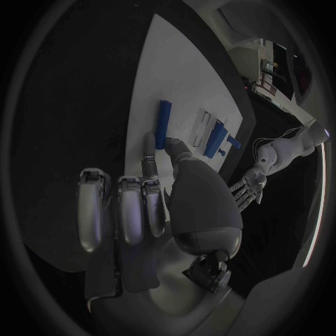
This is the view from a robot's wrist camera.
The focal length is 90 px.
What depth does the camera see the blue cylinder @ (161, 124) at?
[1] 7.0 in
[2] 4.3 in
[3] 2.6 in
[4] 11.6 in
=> 2
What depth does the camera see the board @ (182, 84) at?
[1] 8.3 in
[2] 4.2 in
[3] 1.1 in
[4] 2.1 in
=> 2
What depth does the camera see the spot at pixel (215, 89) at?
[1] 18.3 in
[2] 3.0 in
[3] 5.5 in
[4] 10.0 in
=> 3
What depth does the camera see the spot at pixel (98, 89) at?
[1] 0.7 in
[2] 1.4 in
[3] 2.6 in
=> 3
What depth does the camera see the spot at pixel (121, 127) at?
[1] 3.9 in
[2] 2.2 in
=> 1
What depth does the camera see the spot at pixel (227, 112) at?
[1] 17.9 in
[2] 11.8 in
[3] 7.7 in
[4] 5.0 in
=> 3
